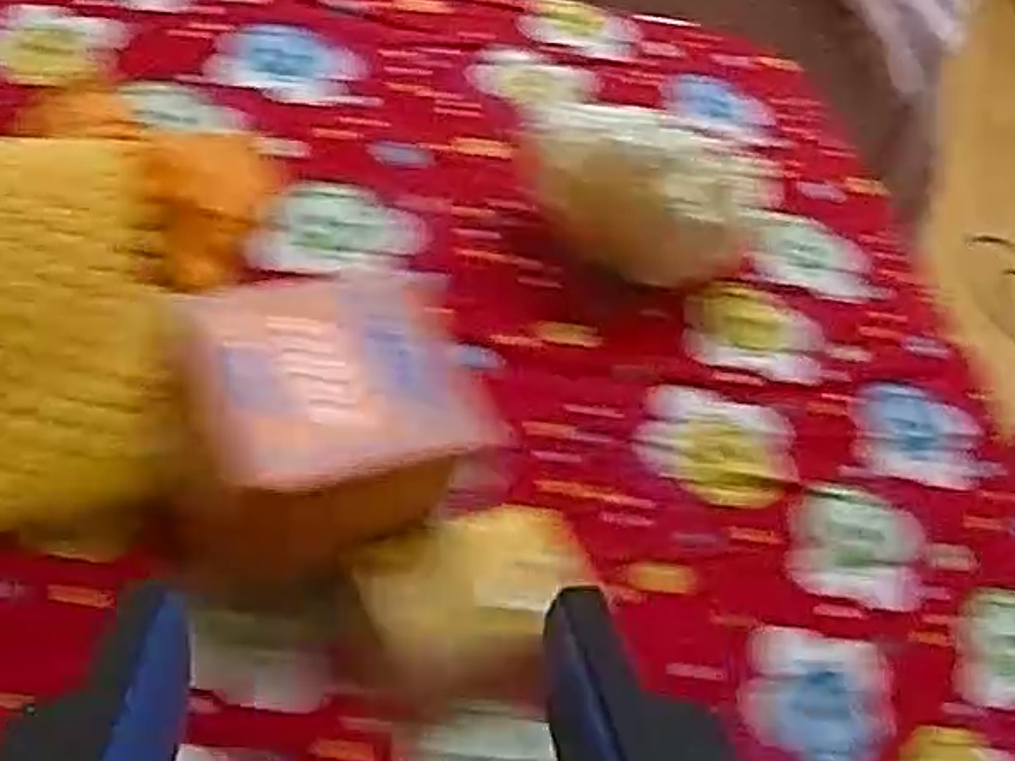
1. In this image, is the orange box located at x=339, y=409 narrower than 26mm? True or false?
false
